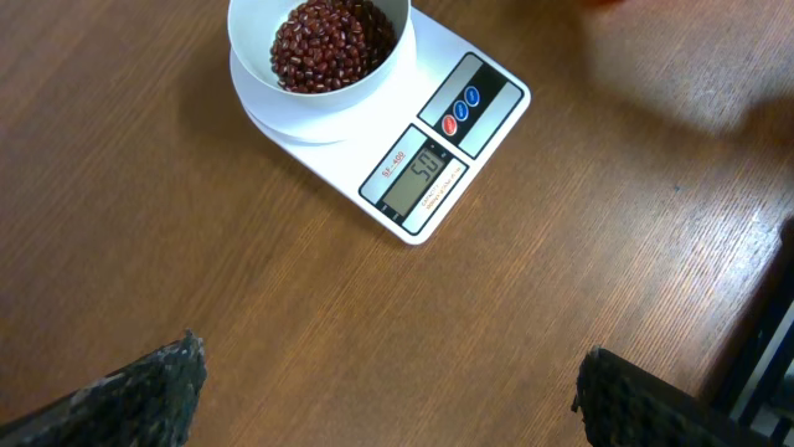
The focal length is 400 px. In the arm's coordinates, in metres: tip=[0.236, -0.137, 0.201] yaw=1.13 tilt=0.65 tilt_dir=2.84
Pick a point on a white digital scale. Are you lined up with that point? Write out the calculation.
White digital scale: pixel (401, 149)
Spot straight below the gripper: (426, 322)
Offset right in the image ≈ -0.017 m
Offset up in the image ≈ 0.128 m
Image right, in the arm's axes = (cos(yaw), sin(yaw)) = (cos(1.13), sin(1.13)) = (0.427, 0.904)
Image up, in the arm's axes = (-sin(yaw), cos(yaw)) = (-0.904, 0.427)
Move = offset right × image right + offset up × image up = -0.017 × (0.427, 0.904) + 0.128 × (-0.904, 0.427) = (-0.123, 0.039) m
Target = tip + move = (0.236, -0.137) + (-0.123, 0.039) = (0.113, -0.098) m
Length of the move = √((-0.123)² + 0.039²) = 0.129 m
Lined up (within 0.02 m)? 0.129 ≥ 0.02, so no
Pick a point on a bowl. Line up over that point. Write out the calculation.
Bowl: pixel (254, 30)
Spot straight below the gripper: (426, 322)
Offset right in the image ≈ -0.116 m
Offset up in the image ≈ 0.202 m
Image right, in the arm's axes = (cos(yaw), sin(yaw)) = (cos(1.13), sin(1.13)) = (0.427, 0.904)
Image up, in the arm's axes = (-sin(yaw), cos(yaw)) = (-0.904, 0.427)
Move = offset right × image right + offset up × image up = -0.116 × (0.427, 0.904) + 0.202 × (-0.904, 0.427) = (-0.232, -0.019) m
Target = tip + move = (0.236, -0.137) + (-0.232, -0.019) = (0.004, -0.156) m
Length of the move = √((-0.232)² + (-0.019)²) = 0.233 m
Lined up before the move (within 0.02 m)? 0.233 ≥ 0.02, so no
